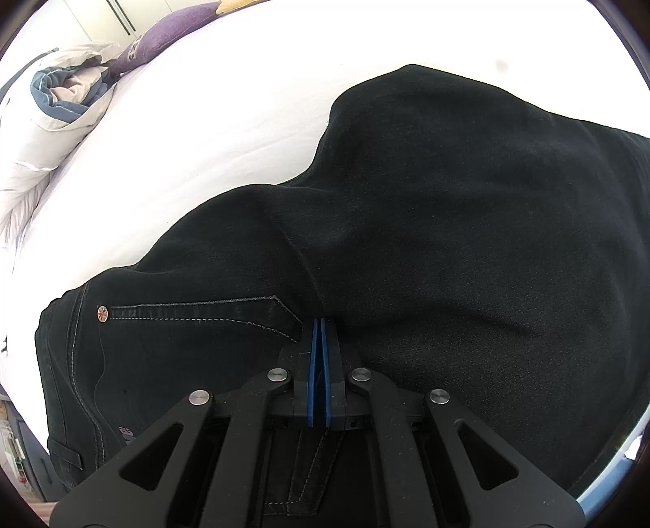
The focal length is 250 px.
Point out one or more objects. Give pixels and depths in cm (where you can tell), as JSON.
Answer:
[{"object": "white bed", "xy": [202, 142], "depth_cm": 23.8}, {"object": "purple pillow", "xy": [170, 36]}, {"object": "bunched duvet", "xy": [61, 89]}]

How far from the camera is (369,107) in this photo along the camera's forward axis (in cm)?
14.1

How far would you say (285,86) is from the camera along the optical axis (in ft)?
0.801

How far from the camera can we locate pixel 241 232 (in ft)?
0.505

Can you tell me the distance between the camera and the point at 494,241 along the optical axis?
0.357 ft

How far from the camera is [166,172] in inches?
9.31

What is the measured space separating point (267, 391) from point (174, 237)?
0.142 metres

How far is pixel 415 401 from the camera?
7.7 centimetres

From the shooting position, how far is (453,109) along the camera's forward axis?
0.440ft

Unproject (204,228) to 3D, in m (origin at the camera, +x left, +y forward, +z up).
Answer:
(0.082, 0.159, 0.028)

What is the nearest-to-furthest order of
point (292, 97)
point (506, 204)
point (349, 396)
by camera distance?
point (349, 396)
point (506, 204)
point (292, 97)

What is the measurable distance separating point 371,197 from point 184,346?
0.148m

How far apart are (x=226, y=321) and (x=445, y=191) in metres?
0.146

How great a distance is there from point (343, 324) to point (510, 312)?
0.280 ft

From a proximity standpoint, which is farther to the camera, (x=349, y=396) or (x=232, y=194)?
(x=232, y=194)

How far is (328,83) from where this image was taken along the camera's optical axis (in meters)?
0.229

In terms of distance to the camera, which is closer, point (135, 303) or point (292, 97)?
point (135, 303)

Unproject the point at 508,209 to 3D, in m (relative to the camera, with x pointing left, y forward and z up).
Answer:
(-0.105, 0.111, 0.034)
